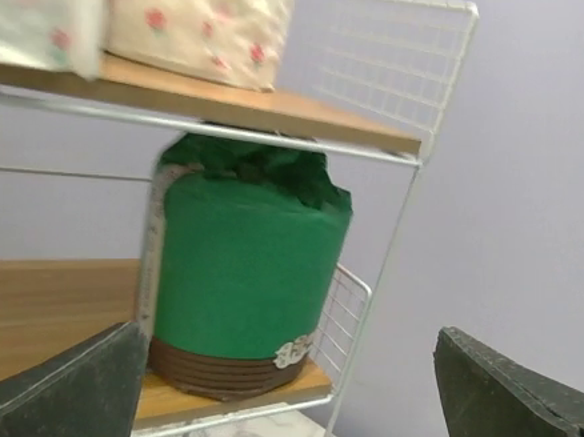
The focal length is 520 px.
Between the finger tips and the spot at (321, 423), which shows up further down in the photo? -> The spot at (321, 423) is further down in the photo.
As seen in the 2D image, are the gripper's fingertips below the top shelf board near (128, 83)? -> Yes.
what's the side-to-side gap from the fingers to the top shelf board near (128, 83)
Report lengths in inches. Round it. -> Close to 2 inches left.
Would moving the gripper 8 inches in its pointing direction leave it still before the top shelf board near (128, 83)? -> no
